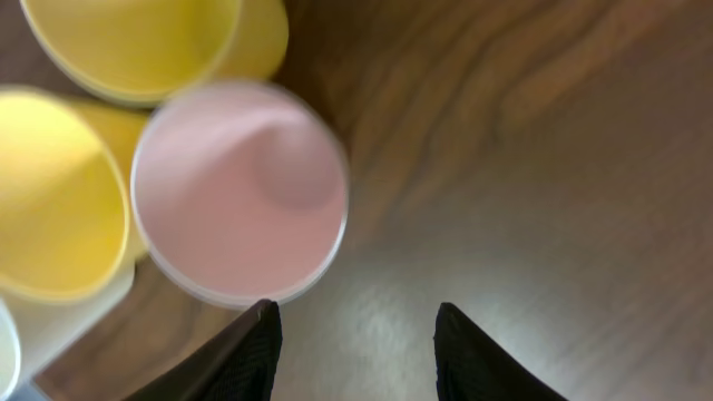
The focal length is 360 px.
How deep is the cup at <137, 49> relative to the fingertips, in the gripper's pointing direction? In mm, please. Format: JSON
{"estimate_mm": 83}
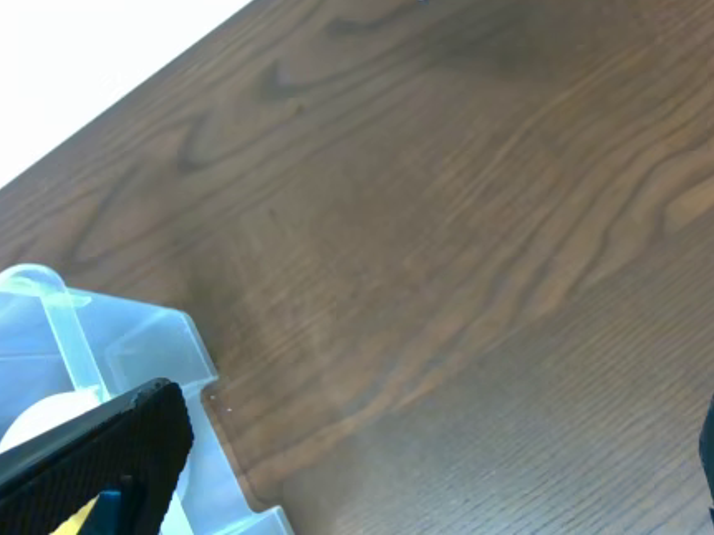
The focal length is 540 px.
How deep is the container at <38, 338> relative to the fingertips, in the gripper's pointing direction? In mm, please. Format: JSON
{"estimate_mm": 225}
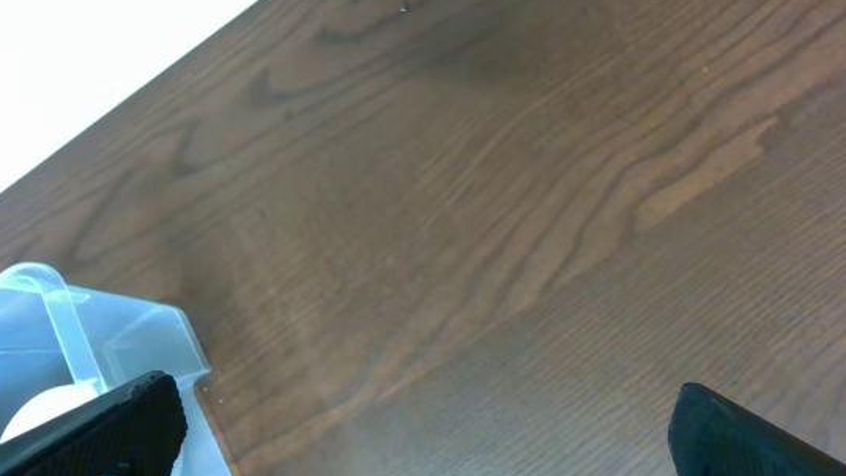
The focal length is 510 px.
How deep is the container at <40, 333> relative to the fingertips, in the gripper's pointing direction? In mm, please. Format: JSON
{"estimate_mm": 225}
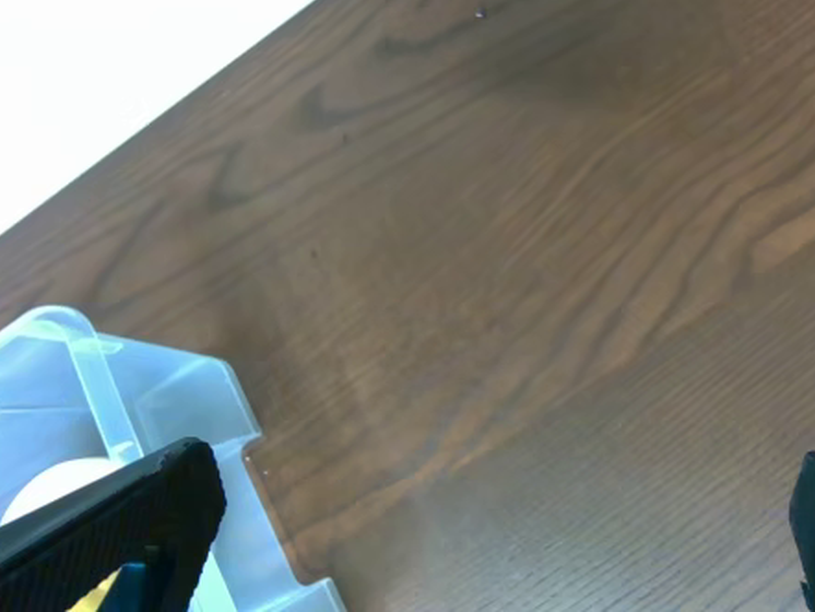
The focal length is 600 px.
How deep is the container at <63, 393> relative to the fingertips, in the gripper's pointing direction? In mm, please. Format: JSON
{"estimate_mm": 229}
